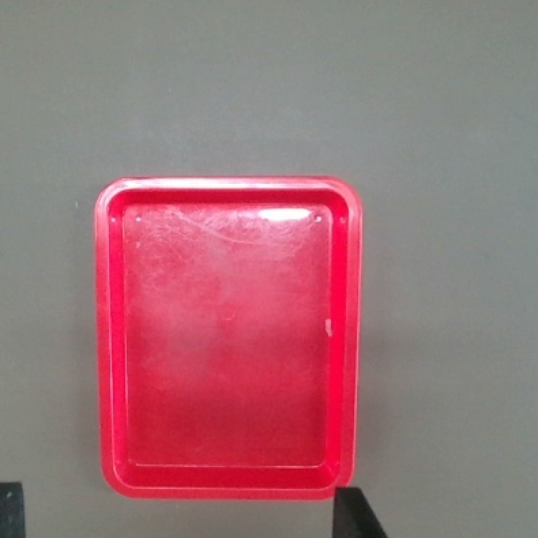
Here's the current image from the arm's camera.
Query: How far left/right must the TCP travel to sit in line with the tray at (229, 277) in inches?
Result: right: 1.0 inches
Query: How far is it, along the gripper's heading, from the fingertips to the tray at (229, 277) in inches?
Result: approximately 15.7 inches
